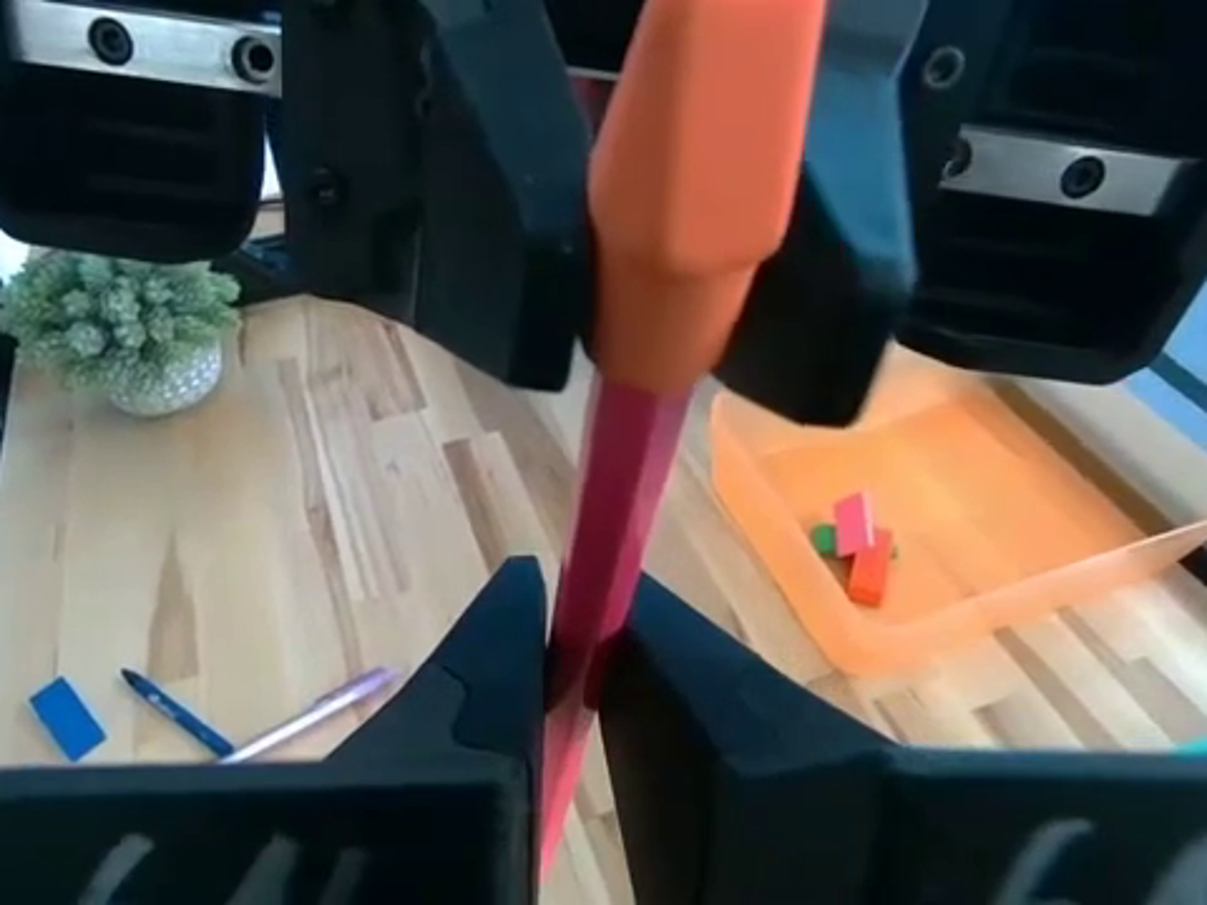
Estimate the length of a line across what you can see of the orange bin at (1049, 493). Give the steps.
True size ≈ 26.5 cm
Edge pixels: (752, 545), (1187, 441)
Size in pixels = √((1187 - 752)² + (545 - 441)²) = 447 px
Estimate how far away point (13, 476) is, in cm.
58.9
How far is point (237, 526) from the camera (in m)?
0.548
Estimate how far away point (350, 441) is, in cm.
60.0
